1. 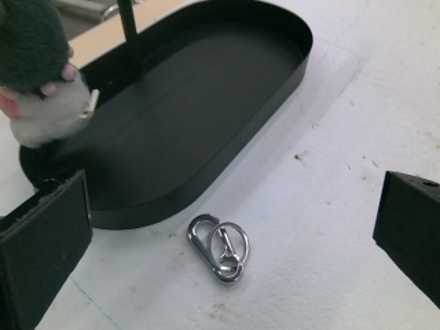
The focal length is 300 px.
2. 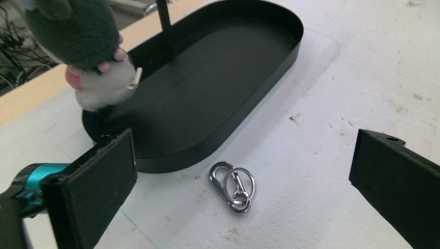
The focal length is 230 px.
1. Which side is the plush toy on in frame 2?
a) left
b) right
a) left
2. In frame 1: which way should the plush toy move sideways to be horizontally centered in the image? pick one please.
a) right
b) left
a) right
